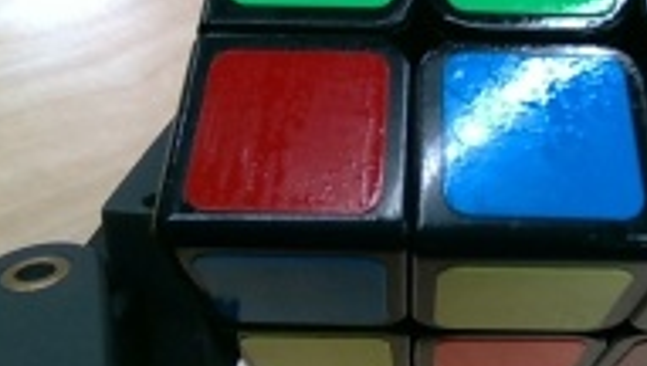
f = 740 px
Query: So how far away from us is point x=408, y=99 in this picture (m)?
Result: roughly 0.066 m
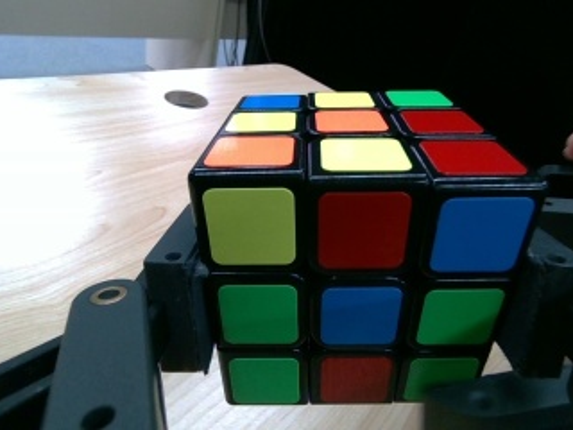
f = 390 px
Query: So how far away from us is point x=273, y=343 in this picture (m)?
Result: roughly 0.082 m
